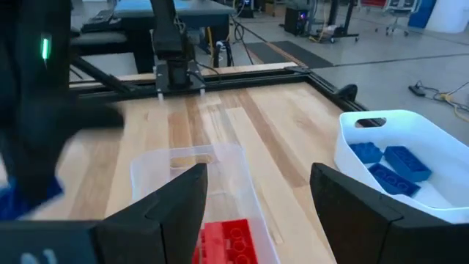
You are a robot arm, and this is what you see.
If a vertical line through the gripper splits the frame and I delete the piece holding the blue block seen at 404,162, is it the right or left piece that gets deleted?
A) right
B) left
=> A) right
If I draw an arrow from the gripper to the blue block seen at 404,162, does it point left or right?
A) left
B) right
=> B) right
